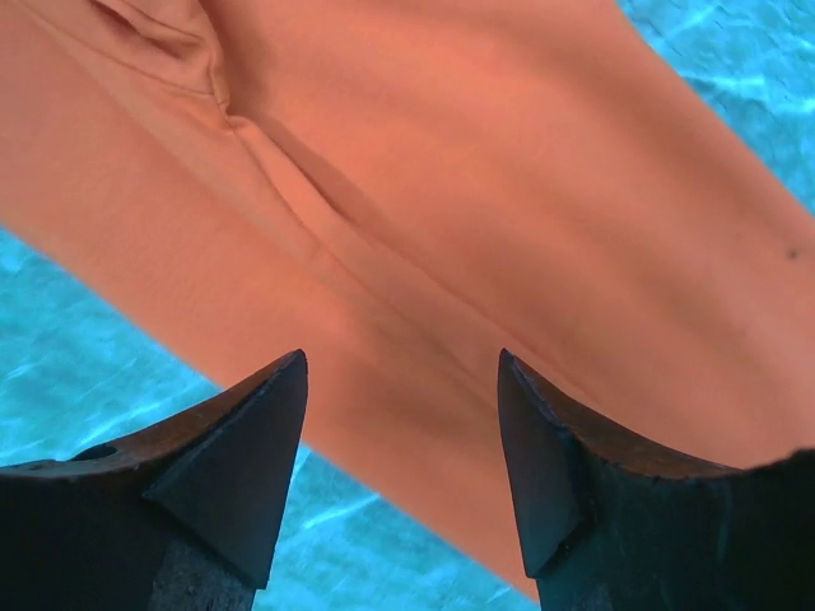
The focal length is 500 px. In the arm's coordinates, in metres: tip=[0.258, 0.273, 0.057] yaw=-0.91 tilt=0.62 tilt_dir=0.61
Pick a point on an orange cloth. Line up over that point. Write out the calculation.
Orange cloth: pixel (400, 190)
Spot straight below the gripper: (400, 325)
Error right in the image ≈ 0.000 m
Error up in the image ≈ 0.049 m
Image right, in the arm's axes = (cos(yaw), sin(yaw)) = (cos(-0.91), sin(-0.91)) = (0.614, -0.790)
Image up, in the arm's axes = (-sin(yaw), cos(yaw)) = (0.790, 0.614)
Move = error right × image right + error up × image up = 0.000 × (0.614, -0.790) + 0.049 × (0.790, 0.614) = (0.039, 0.030) m
New position = tip + move = (0.258, 0.273) + (0.039, 0.030) = (0.297, 0.303) m
Distance to move = √(0.039² + 0.030²) = 0.049 m
Lined up before the move (within 0.02 m)? 0.049 ≥ 0.02, so no
